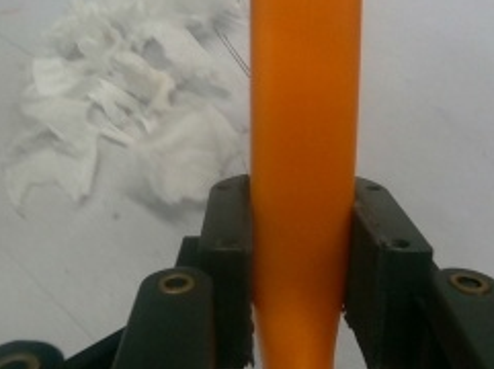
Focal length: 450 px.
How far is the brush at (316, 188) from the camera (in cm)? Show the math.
Actual size ~ 2.1 cm
Endpoints: (251, 188), (353, 188)
Size in pixels = 353 - 251 = 102 px
Distance = focal length * actual size / size in pixels = 450 * 2.1 / 102 = 9.3 cm
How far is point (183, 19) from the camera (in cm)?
27.9
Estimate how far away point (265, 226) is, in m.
0.09
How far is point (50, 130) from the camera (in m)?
0.24
